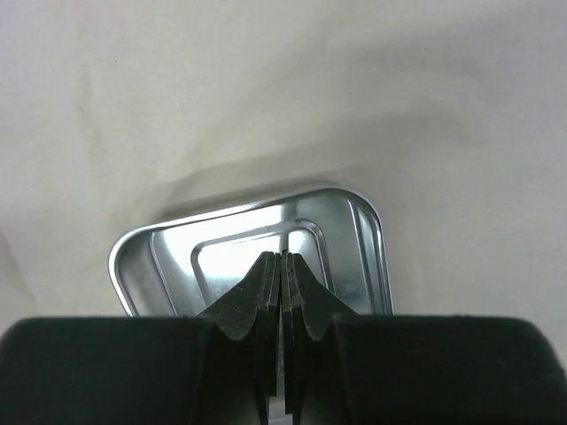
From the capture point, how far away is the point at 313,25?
0.645ft

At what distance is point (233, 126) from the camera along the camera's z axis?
8.45 inches

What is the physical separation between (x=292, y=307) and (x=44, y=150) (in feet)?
0.700

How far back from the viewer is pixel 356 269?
245mm

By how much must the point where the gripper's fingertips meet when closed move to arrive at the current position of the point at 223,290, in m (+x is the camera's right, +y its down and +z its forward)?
(-0.039, 0.039, 0.103)

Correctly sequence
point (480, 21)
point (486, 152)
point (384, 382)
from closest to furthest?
point (384, 382) → point (480, 21) → point (486, 152)

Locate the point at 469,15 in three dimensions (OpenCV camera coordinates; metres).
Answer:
(0.106, -0.110, 0.194)

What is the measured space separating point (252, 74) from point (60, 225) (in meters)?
0.165

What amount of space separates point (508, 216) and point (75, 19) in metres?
0.294

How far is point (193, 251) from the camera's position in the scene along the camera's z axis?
24.2cm

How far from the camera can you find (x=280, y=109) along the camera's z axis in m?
0.211

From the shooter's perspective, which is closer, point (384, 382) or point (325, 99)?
point (384, 382)

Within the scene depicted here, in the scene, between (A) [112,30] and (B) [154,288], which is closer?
(A) [112,30]

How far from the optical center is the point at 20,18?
0.645ft

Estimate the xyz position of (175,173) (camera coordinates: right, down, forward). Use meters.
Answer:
(-0.068, -0.025, 0.224)

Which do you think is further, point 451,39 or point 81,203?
point 81,203

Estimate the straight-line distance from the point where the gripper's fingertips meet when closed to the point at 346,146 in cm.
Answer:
10.1

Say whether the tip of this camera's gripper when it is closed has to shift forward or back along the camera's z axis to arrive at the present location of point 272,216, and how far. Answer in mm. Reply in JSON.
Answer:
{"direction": "forward", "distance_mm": 84}

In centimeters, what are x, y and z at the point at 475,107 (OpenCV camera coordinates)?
(11.8, -6.3, 21.0)

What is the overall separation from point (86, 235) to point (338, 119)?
187 millimetres

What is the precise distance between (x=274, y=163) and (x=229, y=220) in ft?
0.162

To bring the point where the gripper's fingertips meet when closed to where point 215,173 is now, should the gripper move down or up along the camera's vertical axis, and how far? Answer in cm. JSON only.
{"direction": "up", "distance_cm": 4.3}

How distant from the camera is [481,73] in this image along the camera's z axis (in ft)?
0.668

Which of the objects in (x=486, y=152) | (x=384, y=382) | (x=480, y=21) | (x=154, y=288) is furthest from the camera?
(x=154, y=288)

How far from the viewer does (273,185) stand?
8.91 inches

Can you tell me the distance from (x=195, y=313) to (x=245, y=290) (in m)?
0.180

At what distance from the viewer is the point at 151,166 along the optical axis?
22.3 centimetres
